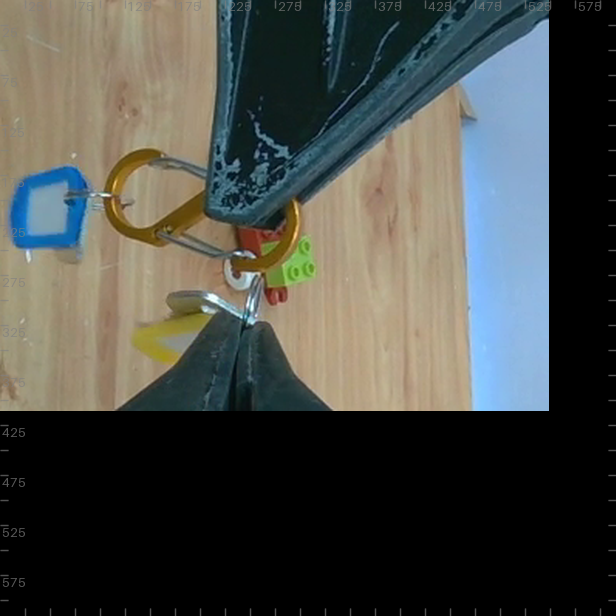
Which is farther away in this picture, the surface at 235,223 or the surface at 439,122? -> surface at 439,122
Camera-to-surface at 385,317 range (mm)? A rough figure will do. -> 613
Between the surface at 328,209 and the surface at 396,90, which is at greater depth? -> surface at 328,209
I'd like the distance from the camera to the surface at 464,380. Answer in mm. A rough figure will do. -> 690
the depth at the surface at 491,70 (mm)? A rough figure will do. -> 768
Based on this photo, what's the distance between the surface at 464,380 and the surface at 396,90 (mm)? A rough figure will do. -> 625
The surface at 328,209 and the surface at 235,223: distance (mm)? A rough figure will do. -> 441
